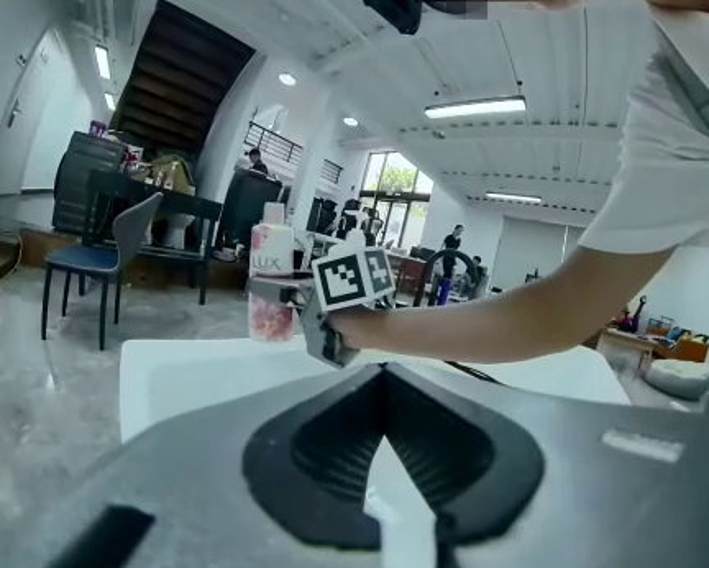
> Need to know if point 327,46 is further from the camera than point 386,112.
No
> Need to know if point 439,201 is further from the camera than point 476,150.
Yes
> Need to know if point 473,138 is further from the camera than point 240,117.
Yes
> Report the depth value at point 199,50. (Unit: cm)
Roughly 184 centimeters.
